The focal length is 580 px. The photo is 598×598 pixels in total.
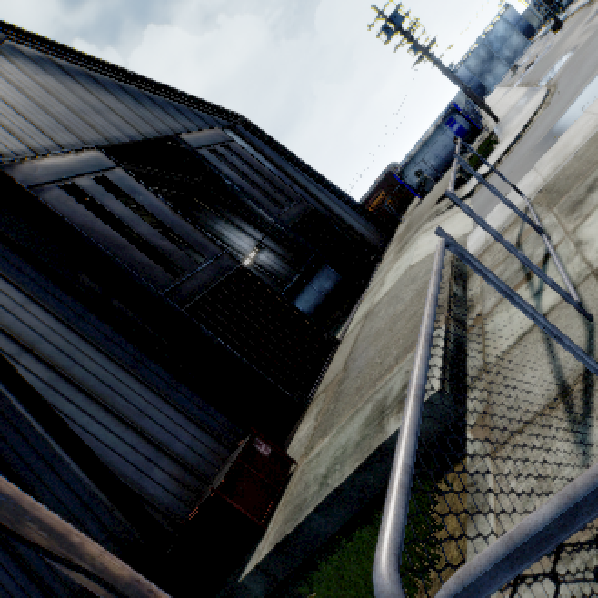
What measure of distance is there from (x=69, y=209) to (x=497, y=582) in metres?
17.5

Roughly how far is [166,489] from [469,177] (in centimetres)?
2113

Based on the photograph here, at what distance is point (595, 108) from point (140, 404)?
12866 mm

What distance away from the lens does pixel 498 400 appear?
6.92 metres

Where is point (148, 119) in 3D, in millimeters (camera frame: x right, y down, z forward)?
(-6133, -7536, 25540)

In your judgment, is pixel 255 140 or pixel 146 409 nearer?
pixel 146 409

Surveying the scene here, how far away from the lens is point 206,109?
31.2 metres

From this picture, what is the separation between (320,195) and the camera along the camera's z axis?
32622 millimetres

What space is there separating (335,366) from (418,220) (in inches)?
490

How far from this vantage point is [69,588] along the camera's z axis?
11.6 m

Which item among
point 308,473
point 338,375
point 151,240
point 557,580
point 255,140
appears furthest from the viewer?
point 255,140

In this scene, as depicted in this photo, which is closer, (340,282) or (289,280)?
(340,282)

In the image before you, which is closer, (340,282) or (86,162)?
(86,162)

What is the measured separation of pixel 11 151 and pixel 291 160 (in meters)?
18.4

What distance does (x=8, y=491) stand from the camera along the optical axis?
3.63 m

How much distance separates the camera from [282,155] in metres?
33.4

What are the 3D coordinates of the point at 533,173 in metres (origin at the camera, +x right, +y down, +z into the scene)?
(6.18, -3.29, 14.61)

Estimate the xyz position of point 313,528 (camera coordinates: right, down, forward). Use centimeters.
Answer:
(27, 352, 893)

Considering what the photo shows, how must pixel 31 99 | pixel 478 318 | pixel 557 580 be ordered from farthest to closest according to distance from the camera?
pixel 31 99 > pixel 478 318 > pixel 557 580

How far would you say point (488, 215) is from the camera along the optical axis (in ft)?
52.6

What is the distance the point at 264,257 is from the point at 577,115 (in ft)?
77.2

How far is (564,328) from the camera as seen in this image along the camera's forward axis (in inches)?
264

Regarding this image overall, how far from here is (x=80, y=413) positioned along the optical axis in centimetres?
1222
